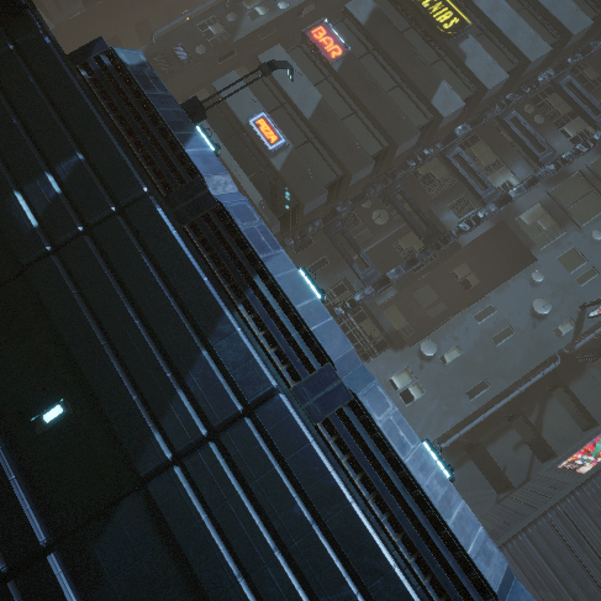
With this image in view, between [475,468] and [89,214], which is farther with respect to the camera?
[475,468]

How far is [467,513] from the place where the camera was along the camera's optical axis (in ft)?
30.5

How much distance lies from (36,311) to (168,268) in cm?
344

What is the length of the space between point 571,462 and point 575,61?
109ft

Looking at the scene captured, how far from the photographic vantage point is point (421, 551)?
28.1ft

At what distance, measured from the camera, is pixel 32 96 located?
34.3 ft

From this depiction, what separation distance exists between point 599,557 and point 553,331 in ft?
35.6

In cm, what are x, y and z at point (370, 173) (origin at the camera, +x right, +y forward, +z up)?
(376, 2241, 693)

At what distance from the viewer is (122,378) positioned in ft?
28.7

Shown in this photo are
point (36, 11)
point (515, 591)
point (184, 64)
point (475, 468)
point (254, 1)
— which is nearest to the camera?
point (515, 591)

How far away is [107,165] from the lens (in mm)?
10046

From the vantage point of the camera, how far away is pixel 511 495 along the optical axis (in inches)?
847

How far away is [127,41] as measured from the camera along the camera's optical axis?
34628mm

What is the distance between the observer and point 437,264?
24895mm

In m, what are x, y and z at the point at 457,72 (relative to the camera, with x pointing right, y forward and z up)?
(8.54, 23.18, 12.56)

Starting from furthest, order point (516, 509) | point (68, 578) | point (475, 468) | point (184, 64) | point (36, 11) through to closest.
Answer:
point (184, 64), point (475, 468), point (516, 509), point (36, 11), point (68, 578)

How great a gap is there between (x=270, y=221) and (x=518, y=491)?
19.3m

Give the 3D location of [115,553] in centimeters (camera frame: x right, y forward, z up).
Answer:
(-402, 803, -549)

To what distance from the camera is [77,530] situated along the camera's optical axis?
8287mm

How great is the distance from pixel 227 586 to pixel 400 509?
13.3ft

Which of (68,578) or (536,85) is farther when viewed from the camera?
(536,85)

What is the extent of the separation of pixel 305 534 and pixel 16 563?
6192 mm

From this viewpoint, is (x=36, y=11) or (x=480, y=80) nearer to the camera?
(x=36, y=11)
